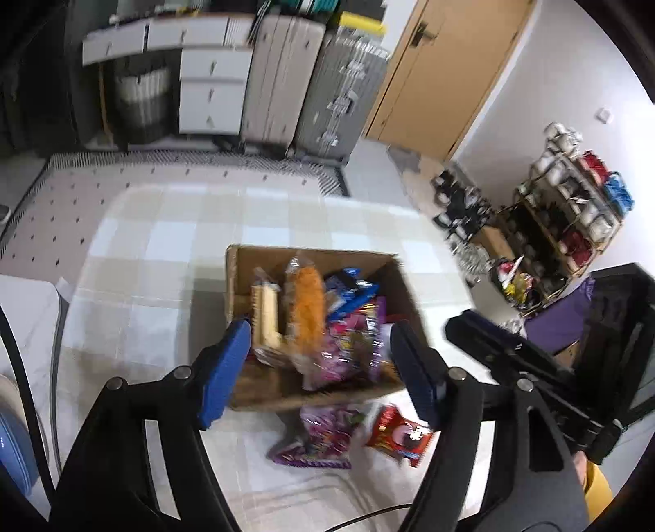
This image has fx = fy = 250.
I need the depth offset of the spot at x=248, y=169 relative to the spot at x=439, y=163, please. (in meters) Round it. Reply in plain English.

About -1.0 m.

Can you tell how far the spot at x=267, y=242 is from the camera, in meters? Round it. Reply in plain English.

0.4 m, roughly.

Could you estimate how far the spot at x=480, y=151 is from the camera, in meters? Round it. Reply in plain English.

Around 2.0 m.

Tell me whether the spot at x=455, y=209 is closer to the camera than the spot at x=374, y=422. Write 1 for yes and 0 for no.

0

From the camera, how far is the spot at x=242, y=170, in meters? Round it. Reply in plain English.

Estimated at 1.3 m.

